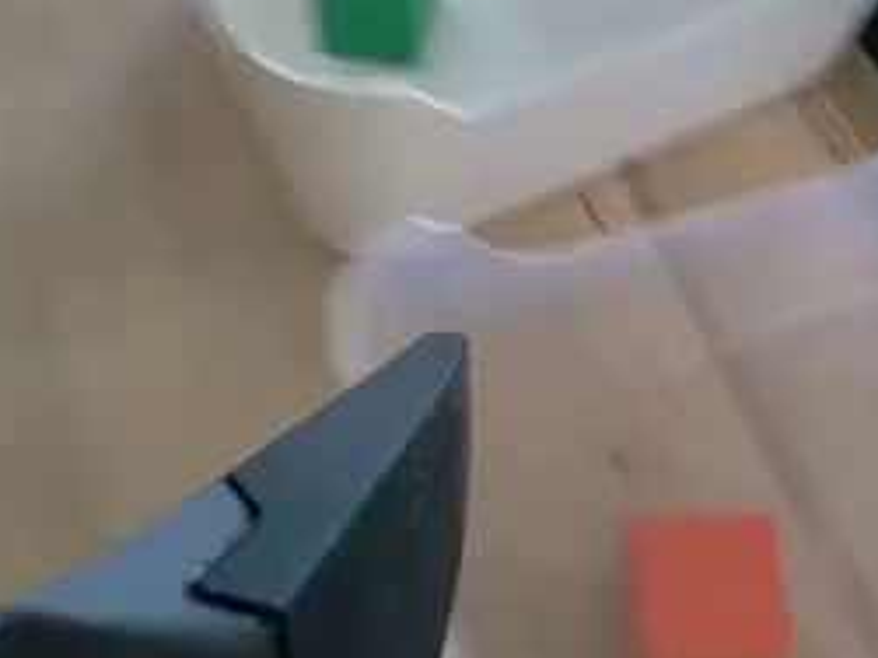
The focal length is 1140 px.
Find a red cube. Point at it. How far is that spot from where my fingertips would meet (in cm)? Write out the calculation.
Where the fingertips would meet: pixel (702, 376), depth ≈ 10.9 cm
Red cube: pixel (704, 593), depth ≈ 23.0 cm
Forward = object depth − fingertip depth = 23.0 − 10.9 = 12.1 cm
Right of the fingertips ≈ 1.2 cm
Down from the fingertips ≈ 6.5 cm
Distance = √(forward² + right² + down²) = √(12.1² + 1.2² + 6.5²) = 13.8 cm
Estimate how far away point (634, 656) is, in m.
0.254
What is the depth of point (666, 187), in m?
0.332
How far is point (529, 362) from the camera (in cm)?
29.4
